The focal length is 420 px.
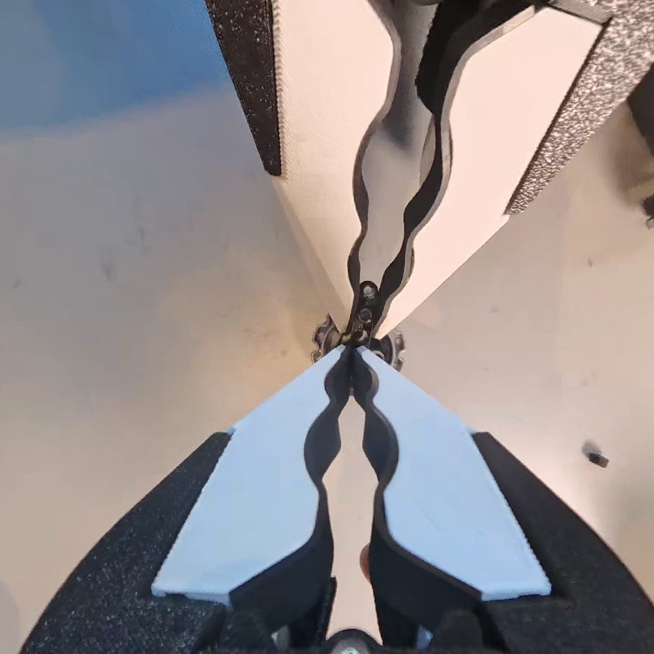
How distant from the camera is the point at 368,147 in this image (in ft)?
0.598

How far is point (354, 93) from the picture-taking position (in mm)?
101

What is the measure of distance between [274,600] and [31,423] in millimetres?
196

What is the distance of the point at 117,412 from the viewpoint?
0.200 meters

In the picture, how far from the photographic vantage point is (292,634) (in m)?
0.185

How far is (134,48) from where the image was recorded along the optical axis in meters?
0.193

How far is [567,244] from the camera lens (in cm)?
17.3

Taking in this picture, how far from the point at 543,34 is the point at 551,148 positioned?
0.023 metres

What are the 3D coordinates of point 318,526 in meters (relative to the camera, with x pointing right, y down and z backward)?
(-0.001, 0.035, -0.069)

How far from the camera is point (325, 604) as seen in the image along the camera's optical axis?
0.186m

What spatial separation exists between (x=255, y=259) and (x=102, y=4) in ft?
0.367

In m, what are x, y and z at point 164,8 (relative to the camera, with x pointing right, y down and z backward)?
(-0.062, -0.122, -0.191)

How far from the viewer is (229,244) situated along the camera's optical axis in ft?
0.627

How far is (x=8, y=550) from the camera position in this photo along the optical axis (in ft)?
0.687

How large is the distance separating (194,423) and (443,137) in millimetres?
156

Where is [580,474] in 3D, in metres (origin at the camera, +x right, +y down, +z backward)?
(0.115, 0.067, -0.173)

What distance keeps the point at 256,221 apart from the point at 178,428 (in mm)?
101

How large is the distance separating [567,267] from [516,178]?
3.29 inches
